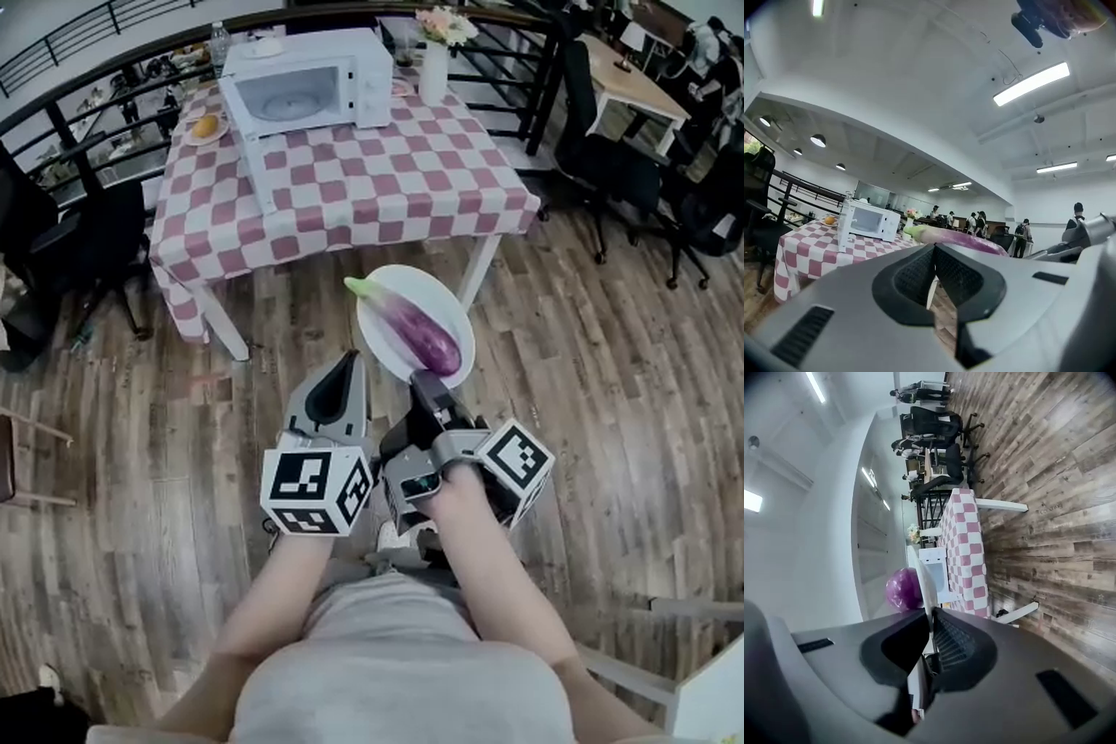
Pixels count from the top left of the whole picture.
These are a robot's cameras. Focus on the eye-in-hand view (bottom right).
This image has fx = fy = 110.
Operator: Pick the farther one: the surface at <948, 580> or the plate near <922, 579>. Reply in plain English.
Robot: Of the two, the surface at <948, 580> and the plate near <922, 579>, the farther is the surface at <948, 580>.
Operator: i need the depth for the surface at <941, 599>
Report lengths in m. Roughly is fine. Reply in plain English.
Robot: The range from the camera to the surface at <941, 599> is 0.64 m.
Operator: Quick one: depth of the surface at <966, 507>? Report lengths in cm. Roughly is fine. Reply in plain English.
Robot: The depth of the surface at <966, 507> is 65 cm.
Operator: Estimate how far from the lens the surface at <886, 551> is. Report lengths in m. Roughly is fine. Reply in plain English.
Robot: The camera is separated from the surface at <886, 551> by 5.35 m.
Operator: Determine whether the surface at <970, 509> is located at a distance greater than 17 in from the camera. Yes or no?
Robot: yes
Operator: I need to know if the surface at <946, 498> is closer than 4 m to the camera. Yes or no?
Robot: yes
